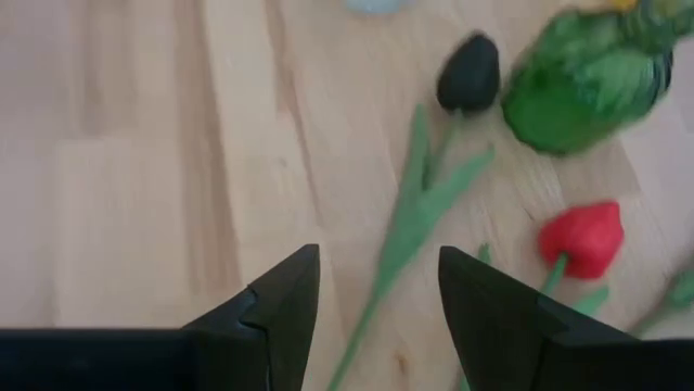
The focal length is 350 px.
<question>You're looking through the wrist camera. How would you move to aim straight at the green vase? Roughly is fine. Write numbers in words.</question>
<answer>ten centimetres right; five centimetres up</answer>
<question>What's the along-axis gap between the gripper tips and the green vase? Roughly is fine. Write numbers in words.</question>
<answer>seven centimetres</answer>
